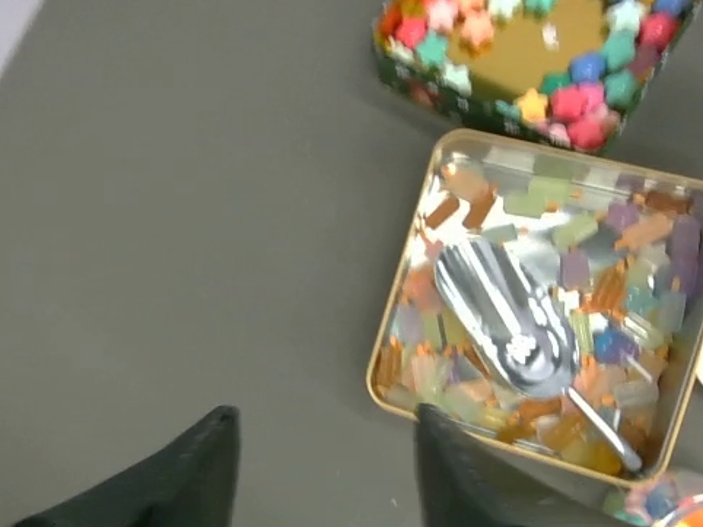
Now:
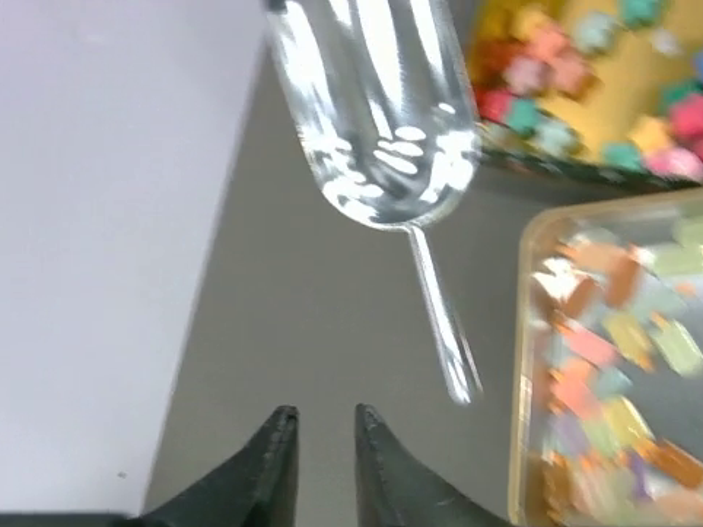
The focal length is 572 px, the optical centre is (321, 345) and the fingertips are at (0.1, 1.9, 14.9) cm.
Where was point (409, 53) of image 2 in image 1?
out of view
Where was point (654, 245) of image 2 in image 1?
[510, 188]
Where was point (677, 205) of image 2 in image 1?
[535, 160]
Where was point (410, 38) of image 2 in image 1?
out of view
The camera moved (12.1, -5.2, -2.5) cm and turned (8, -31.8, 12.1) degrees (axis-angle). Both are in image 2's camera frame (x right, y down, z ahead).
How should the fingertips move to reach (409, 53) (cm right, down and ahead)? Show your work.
In image 1: out of view, so can't triangulate
Depth by eye ≈ 19.0 cm
Right of the camera = (x - centre x) × depth / focal length = (409 - 321) × 19.0 / 572 = 2.9 cm
Down from the camera = (y - centre y) × depth / focal length = (53 - 345) × 19.0 / 572 = -9.7 cm
Offset = (right, down, depth) - fingertips = (2.9, -9.7, 19.0) - (0.1, 1.9, 14.9) = (2.8, -11.6, 4.1) cm
If I closed now, would that point be between the fingertips? no
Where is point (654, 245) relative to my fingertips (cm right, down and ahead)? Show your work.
In image 1: (510, 188)
Lens distortion: small
Corrected for the turn = (510, 188) rotated by (-8, 31.8, -12.1) degrees = (925, 132)
Disparity in x = 925 - 654 = 271 px
Pixels from centre = 925 - 321 = 604 px
Depth = (focal length × move right - pixels from centre × move ahead) / disparity = (572 × 12.1 - 604 × (-2.5)) / 271 = (6921.2 - (-1510)) / 271 = 8431.2 / 271 = 31.1 cm
Right of the camera ≈ 18.3 cm
Down from the camera ≈ -5.5 cm
Offset = (right, down, depth) - fingertips = (18.3, -5.5, 31.1) - (0.1, 1.9, 14.9) = (18.2, -7.4, 16.2) cm
If I closed now, would that point be between the fingertips? no
